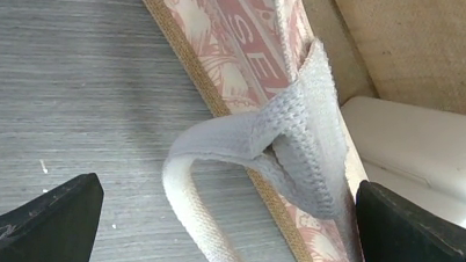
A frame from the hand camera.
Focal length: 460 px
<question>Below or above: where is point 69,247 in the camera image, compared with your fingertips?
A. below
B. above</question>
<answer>A.</answer>
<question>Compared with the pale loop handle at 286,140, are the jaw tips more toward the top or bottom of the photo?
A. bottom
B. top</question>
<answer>A.</answer>
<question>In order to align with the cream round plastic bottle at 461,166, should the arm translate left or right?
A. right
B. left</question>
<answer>A.</answer>
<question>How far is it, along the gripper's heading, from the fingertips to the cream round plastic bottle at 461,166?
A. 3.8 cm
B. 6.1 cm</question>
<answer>B.</answer>
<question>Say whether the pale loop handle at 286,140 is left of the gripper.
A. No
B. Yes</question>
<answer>A.</answer>
